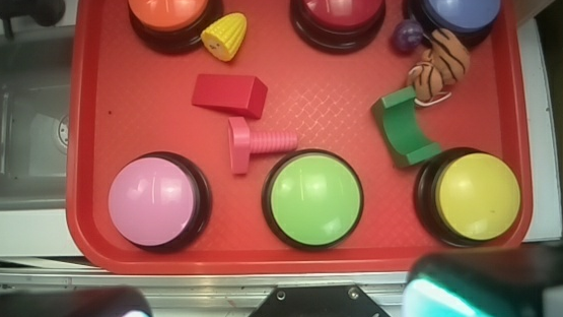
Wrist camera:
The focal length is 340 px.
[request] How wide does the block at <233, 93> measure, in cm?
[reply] 3.2 centimeters
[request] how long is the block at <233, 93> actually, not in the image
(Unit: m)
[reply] 0.066 meters
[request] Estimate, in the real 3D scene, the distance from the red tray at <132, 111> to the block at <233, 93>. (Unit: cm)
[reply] 9.9 centimeters
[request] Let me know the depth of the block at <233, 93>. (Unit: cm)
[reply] 29.3 centimeters
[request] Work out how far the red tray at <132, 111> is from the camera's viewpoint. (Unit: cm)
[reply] 30.8 centimeters
